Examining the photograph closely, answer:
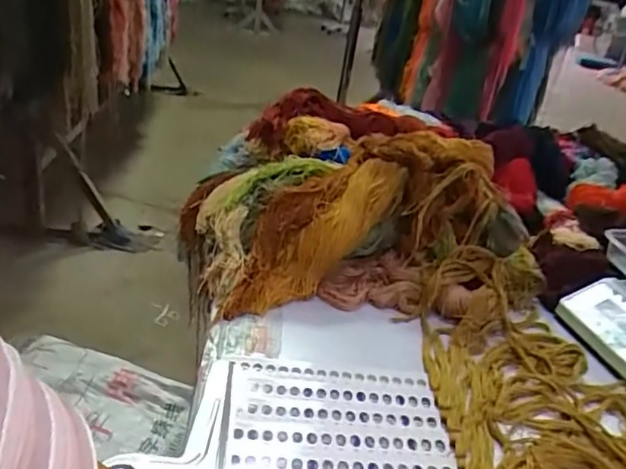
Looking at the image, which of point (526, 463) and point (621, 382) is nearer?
point (526, 463)

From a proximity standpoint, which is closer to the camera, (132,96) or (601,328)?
(601,328)

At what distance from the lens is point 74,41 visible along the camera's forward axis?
5.099ft

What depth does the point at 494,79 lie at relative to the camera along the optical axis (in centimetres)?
169.2

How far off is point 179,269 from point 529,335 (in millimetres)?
1213

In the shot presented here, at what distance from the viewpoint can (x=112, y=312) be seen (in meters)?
1.70

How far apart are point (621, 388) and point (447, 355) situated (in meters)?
0.19

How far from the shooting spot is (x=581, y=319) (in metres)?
0.70

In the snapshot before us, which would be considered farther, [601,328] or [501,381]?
[601,328]

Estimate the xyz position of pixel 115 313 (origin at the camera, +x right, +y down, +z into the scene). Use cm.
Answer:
(-59.2, 23.6, 168.8)

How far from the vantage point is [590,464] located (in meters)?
0.52

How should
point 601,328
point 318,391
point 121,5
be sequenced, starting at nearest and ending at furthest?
point 318,391 → point 601,328 → point 121,5

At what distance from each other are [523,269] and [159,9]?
2.14m

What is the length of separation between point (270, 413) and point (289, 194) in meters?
0.29

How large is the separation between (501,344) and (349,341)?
18.3cm

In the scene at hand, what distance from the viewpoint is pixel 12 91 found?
1.67m

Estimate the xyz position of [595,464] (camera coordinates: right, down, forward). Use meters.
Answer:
(0.263, 0.214, 0.523)

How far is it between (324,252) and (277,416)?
0.24 meters

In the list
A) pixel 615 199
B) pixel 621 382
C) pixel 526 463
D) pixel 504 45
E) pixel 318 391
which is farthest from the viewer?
pixel 504 45

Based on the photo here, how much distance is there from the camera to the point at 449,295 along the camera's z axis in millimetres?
701

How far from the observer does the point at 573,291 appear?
747mm

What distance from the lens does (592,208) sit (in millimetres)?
916

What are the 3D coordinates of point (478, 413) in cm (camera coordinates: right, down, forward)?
(16.6, 18.0, 56.3)
